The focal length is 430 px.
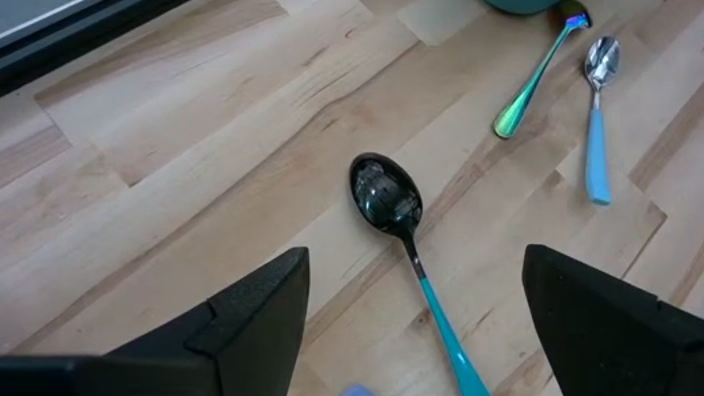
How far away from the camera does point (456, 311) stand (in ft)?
0.892

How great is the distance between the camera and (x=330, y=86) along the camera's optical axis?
12.24 inches

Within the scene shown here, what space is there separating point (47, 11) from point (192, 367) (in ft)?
1.063

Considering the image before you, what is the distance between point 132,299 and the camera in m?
0.250

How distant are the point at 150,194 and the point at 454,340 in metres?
0.204

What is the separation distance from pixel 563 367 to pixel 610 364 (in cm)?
1.6

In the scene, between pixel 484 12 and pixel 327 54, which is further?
pixel 484 12

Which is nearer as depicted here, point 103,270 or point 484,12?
point 103,270

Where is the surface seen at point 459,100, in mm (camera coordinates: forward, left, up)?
(323, -82, 74)

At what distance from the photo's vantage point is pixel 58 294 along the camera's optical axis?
0.246 meters

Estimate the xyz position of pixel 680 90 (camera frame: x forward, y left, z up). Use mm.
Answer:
(359, -291, 95)

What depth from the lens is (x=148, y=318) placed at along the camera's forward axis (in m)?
0.248

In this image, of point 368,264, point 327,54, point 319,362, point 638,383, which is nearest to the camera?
point 638,383

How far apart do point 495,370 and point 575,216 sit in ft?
0.413

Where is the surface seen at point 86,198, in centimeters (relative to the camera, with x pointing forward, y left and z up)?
(26.4, 15.7, 0.0)

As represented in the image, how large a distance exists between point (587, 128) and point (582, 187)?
0.053 metres

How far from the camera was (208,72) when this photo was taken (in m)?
0.301

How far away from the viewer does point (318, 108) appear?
0.304 meters

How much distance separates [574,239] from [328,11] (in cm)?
25.0

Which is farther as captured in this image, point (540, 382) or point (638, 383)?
point (540, 382)

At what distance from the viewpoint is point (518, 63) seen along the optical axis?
34.2 cm

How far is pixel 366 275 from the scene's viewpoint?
0.271 m

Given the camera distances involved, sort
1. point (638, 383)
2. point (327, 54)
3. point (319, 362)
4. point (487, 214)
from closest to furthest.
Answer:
point (638, 383)
point (319, 362)
point (487, 214)
point (327, 54)
